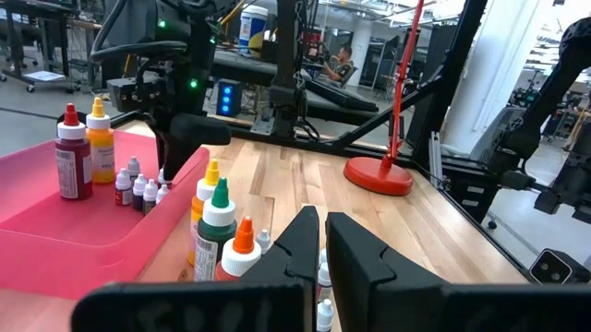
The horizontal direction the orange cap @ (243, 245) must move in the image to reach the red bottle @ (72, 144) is left.
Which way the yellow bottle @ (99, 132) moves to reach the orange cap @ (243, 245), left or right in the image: right.
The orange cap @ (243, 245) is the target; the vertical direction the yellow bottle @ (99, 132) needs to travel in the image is down.
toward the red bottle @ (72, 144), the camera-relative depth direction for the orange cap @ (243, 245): farther
